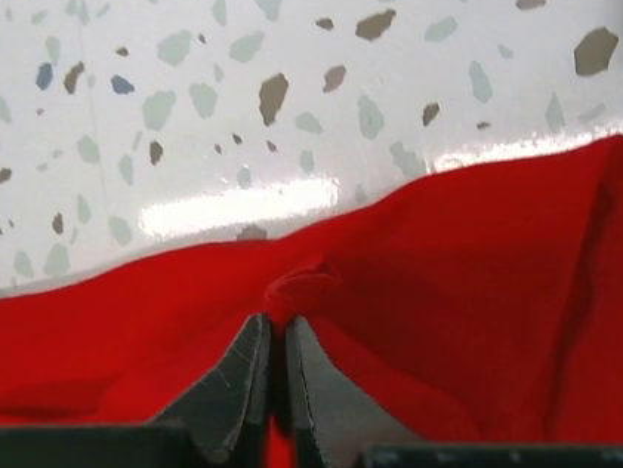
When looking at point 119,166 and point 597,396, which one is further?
point 119,166

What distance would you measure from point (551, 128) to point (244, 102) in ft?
0.467

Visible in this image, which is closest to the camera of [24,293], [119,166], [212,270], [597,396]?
[597,396]

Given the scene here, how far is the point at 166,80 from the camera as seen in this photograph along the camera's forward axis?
30.9 cm

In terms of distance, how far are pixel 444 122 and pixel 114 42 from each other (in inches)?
7.31

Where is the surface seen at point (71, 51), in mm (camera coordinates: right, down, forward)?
(-137, -104, 330)

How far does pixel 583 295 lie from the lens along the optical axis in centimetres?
23.6

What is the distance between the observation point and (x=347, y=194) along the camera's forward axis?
27.8cm

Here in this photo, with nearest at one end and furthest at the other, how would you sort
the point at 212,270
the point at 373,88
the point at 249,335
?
the point at 249,335 → the point at 373,88 → the point at 212,270

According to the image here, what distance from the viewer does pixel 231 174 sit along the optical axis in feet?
0.980

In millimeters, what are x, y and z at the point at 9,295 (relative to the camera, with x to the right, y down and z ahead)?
(-194, 39, 361)

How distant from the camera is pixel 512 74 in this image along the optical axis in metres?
0.250

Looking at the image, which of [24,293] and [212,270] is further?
[24,293]

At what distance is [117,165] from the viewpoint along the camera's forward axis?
12.76 inches

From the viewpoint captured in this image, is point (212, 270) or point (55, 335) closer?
point (212, 270)

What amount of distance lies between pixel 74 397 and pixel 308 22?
243 millimetres

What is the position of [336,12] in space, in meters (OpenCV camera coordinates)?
(0.011, -0.102, 0.274)

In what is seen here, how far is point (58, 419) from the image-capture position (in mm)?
332

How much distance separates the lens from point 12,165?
0.352m

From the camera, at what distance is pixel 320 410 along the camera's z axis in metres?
0.085

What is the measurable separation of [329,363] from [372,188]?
17.3 centimetres

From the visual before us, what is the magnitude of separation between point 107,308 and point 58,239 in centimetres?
5.9

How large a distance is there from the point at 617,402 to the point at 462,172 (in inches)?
4.42
